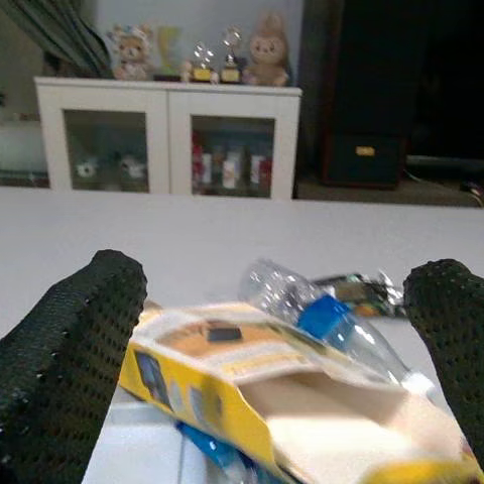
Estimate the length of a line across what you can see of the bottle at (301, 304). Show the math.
Real span ≈ 12.6 cm
Edge pixels: (246, 274), (399, 358)
Span in the image = √((399 - 246)² + (358 - 274)²) = 175 px
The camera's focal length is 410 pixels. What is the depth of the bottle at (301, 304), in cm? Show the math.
Depth = focal length × real span / span in the image = 410 × 12.6 / 175 = 29.5 cm
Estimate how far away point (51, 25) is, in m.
1.27
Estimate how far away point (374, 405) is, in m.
0.17
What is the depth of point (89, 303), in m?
0.07
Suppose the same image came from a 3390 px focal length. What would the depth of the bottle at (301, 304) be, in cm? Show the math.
Depth = focal length × real span / span in the image = 3390 × 12.6 / 175 = 244.1 cm
